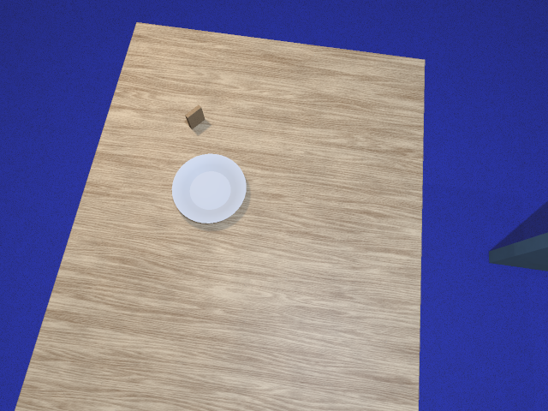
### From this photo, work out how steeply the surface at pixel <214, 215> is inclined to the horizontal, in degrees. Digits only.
28

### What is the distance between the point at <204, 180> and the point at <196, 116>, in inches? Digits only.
5.9

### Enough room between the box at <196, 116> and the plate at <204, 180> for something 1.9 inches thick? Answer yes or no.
Yes.

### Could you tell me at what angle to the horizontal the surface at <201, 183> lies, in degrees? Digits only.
0

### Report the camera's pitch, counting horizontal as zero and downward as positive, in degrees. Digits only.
72

